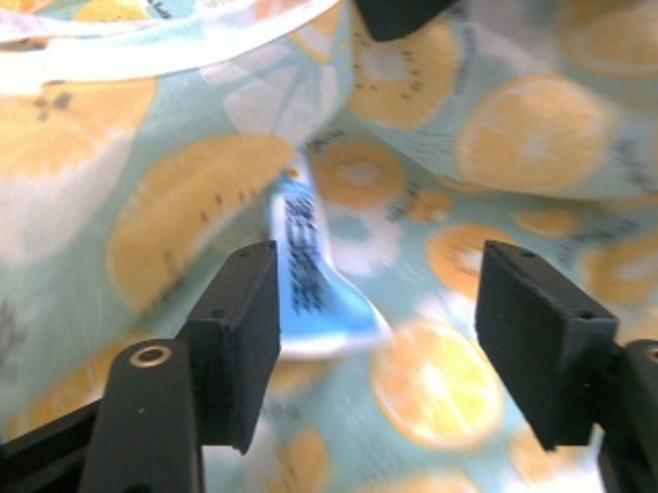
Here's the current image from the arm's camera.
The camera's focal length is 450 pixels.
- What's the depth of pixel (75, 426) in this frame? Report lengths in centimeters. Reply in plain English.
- The camera is separated from pixel (75, 426) by 6.3 cm.
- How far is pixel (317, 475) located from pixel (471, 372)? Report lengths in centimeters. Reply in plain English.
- The real-world distance between pixel (317, 475) and pixel (471, 372) is approximately 7.0 cm.
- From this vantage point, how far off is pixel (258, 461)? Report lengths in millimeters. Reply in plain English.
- The range from the camera to pixel (258, 461) is 146 mm.
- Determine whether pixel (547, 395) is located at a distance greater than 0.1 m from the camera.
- Nope.
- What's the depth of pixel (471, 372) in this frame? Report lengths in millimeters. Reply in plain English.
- Seen from the camera, pixel (471, 372) lies at a depth of 172 mm.
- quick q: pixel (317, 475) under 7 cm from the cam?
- Nope.
